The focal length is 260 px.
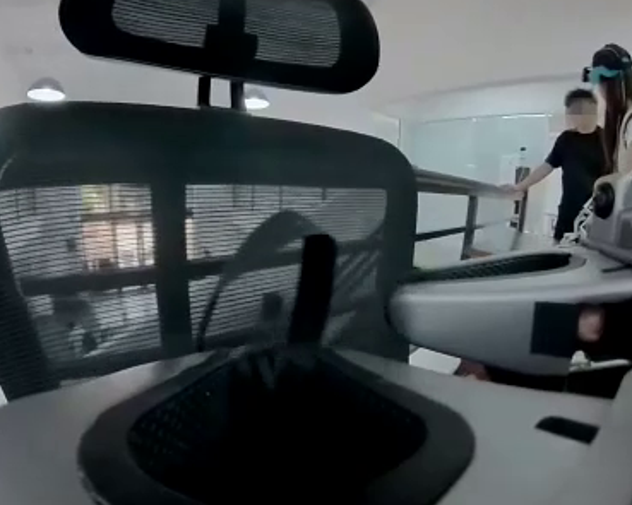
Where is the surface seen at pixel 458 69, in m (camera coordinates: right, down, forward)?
(1.875, -2.213, 2.647)

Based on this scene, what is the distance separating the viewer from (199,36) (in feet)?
0.674

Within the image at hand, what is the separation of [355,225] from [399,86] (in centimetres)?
394.4

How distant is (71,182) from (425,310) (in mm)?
275

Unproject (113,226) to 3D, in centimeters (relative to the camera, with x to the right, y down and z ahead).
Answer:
(-18.3, -2.0, 19.2)

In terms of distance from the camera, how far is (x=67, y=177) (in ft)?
0.515

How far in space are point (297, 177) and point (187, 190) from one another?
0.404ft

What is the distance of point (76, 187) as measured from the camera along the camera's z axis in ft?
0.538

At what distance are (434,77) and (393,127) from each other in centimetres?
174.3

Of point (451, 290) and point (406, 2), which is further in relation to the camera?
point (406, 2)

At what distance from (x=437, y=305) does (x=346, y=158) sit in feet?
0.848

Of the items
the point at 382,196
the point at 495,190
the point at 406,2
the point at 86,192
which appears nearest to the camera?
the point at 86,192

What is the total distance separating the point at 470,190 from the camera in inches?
44.54

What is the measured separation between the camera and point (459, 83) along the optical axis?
8.925ft

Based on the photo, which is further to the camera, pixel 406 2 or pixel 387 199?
pixel 406 2

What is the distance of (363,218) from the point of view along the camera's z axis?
13.61 inches

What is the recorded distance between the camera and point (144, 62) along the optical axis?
0.180 metres

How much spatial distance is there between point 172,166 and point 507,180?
17.064ft

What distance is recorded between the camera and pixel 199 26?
20.1cm

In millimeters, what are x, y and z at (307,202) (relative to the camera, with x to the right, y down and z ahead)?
(-9, -58, 299)

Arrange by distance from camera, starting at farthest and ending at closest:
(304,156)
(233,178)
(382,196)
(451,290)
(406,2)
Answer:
(406,2) → (382,196) → (304,156) → (233,178) → (451,290)

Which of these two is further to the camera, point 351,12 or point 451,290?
point 351,12

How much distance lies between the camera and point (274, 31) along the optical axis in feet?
0.811
